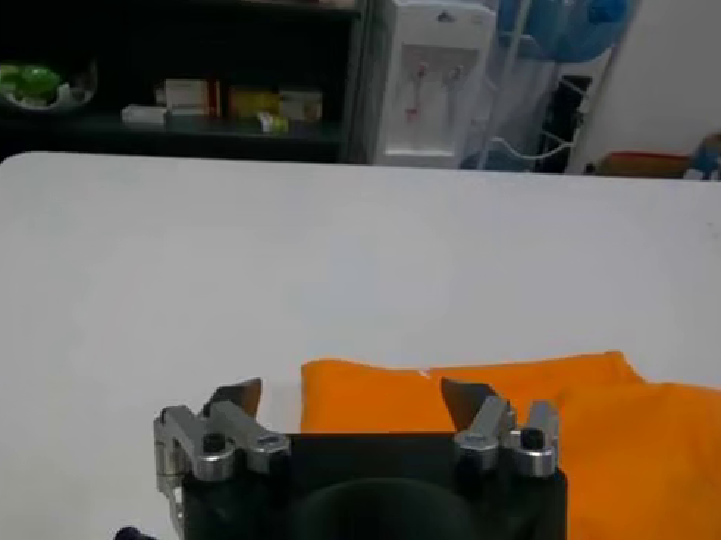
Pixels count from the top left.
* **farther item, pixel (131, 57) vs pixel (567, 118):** pixel (567, 118)
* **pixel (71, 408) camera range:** 1.0 feet
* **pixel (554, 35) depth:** 4.6 feet
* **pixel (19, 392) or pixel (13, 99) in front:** pixel (19, 392)
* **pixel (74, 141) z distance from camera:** 4.9 feet
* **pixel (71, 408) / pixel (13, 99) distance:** 4.8 feet
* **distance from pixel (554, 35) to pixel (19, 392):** 5.1 feet
